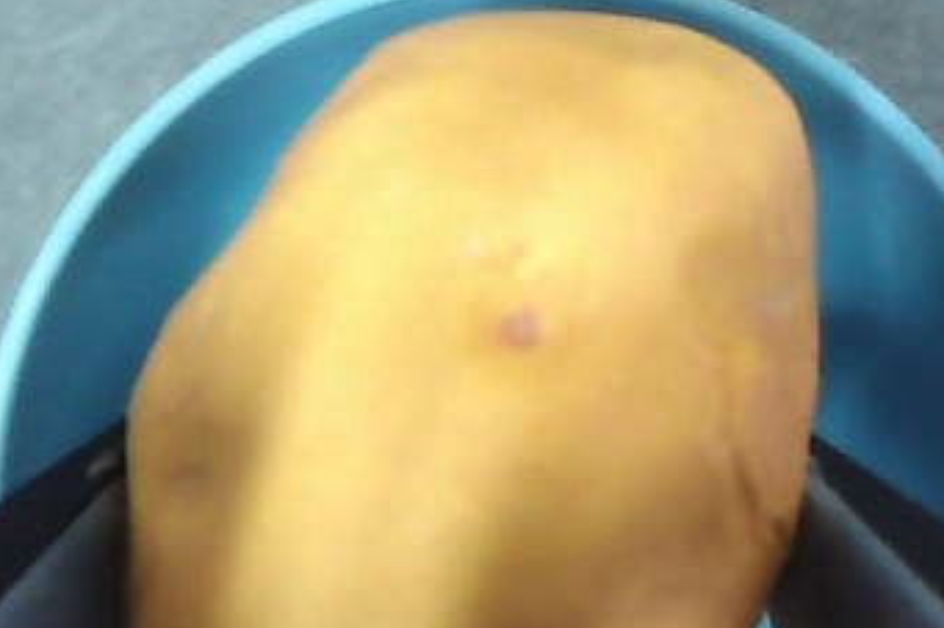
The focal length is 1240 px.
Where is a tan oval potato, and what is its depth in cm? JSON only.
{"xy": [469, 427], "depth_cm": 8.9}
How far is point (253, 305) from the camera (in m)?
0.101
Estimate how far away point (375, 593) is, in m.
0.086
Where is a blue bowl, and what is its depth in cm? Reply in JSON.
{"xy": [942, 391], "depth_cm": 15.4}
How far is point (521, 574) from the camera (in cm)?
8.6
